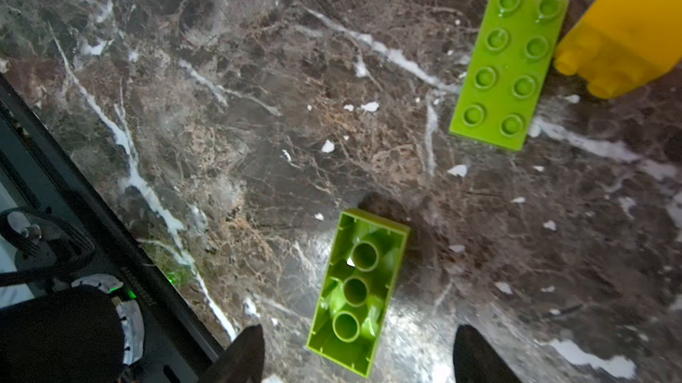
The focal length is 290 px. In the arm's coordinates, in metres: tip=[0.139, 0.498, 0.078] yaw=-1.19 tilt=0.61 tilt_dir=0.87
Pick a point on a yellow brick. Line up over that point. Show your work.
Yellow brick: pixel (652, 7)
Where the gripper would land: (381, 297)
Error right in the picture ≈ 0.097 m
Error up in the picture ≈ 0.102 m
Picture right, in the arm's axes = (cos(yaw), sin(yaw)) = (cos(-1.19), sin(-1.19)) = (0.372, -0.928)
Picture up, in the arm's axes = (-sin(yaw), cos(yaw)) = (0.928, 0.372)
Move = error right · picture right + error up · picture up = 0.097 · (0.372, -0.928) + 0.102 · (0.928, 0.372) = (0.131, -0.052) m
Target = tip + move = (0.139, 0.498) + (0.131, -0.052) = (0.270, 0.446) m
Length of the move = √(0.131² + (-0.052)²) = 0.141 m
Lined up to begin with (within 0.02 m)? 0.141 ≥ 0.02, so no
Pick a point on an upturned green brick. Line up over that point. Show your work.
Upturned green brick: pixel (357, 292)
Where the gripper would land: (381, 297)
Error right in the picture ≈ -0.011 m
Error up in the picture ≈ 0.001 m
Picture right, in the arm's axes = (cos(yaw), sin(yaw)) = (cos(-1.19), sin(-1.19)) = (0.372, -0.928)
Picture up, in the arm's axes = (-sin(yaw), cos(yaw)) = (0.928, 0.372)
Move = error right · picture right + error up · picture up = -0.011 · (0.372, -0.928) + 0.001 · (0.928, 0.372) = (-0.003, 0.011) m
Target = tip + move = (0.139, 0.498) + (-0.003, 0.011) = (0.136, 0.509) m
Length of the move = √((-0.003)² + 0.011²) = 0.011 m
Lined up to begin with (within 0.02 m)? 0.011 < 0.02, so yes
